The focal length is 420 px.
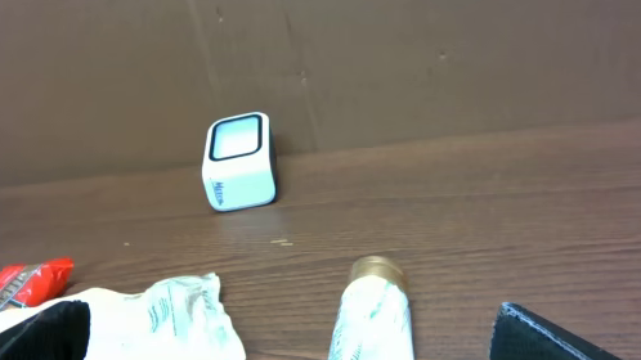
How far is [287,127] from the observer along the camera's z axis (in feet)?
2.156

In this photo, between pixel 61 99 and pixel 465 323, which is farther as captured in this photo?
pixel 61 99

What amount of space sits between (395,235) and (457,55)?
0.902 feet

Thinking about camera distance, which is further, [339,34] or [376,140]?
[376,140]

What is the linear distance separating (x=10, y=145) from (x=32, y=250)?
0.394 m

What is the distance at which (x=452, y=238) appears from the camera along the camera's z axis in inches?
16.21

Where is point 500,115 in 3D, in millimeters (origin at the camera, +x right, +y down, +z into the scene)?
(244, -89, 588)

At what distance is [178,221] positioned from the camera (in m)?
0.544

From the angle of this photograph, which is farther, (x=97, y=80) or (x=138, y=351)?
(x=97, y=80)

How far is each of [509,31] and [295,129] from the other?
0.318 meters

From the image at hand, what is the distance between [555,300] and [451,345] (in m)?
0.089

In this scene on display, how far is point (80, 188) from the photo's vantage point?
2.377ft

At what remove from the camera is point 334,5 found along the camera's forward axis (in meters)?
0.557

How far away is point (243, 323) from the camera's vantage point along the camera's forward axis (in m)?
0.360

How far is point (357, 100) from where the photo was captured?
0.615 meters

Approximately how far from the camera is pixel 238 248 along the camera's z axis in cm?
46.2

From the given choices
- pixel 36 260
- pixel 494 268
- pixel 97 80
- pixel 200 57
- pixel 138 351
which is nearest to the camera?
pixel 138 351

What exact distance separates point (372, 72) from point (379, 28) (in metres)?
0.060

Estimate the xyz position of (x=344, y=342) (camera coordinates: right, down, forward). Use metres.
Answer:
(0.014, 0.101, 0.263)

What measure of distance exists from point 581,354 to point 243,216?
1.554ft

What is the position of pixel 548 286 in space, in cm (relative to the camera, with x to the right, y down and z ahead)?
(17.6, 8.2, 33.8)

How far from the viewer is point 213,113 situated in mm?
672

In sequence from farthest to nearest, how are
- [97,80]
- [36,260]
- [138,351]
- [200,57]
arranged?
[97,80] → [200,57] → [36,260] → [138,351]
